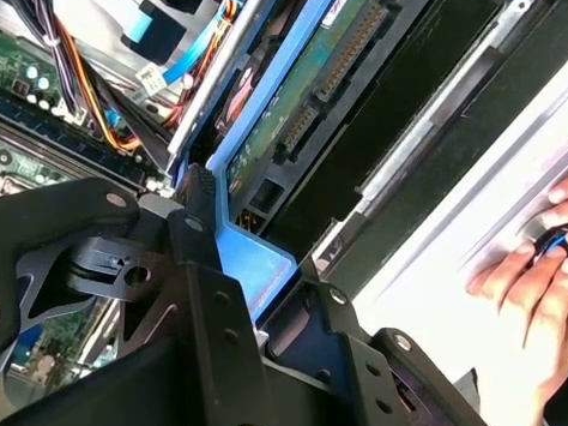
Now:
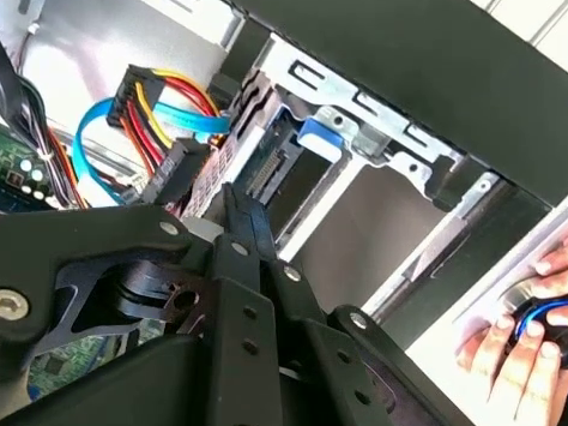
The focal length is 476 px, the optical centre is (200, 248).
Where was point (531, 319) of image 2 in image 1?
[552, 246]
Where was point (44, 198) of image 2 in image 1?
[50, 108]
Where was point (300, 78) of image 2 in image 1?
out of view
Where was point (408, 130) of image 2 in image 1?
out of view
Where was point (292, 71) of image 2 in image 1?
out of view
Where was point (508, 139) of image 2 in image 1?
out of view
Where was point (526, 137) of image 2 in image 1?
out of view
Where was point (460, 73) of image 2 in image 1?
out of view
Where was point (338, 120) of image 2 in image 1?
out of view
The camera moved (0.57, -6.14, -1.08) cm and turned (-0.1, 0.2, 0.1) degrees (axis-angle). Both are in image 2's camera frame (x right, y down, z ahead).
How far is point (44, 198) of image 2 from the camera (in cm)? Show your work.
Same point in image 1: (50, 108)
Lens distortion: small
Without the rotation = (50, 108) rotated by (0.1, -0.2, -0.1) degrees = (48, 107)
Parallax in y = 107 - 198 = -91 px
Pixels from centre = 107 - 248 = -141 px
Depth = (focal length × move down - pixels from centre × move ahead) / parallax = (476 × (-6.14) - (-141) × (-1.08)) / (-91) = (-2922.64 - 152.28) / (-91) = -3074.92 / (-91) = 33.8 cm
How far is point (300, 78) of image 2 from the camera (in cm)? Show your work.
Same point in image 1: out of view, so can't triangulate
Depth by eye ≈ 15.6 cm
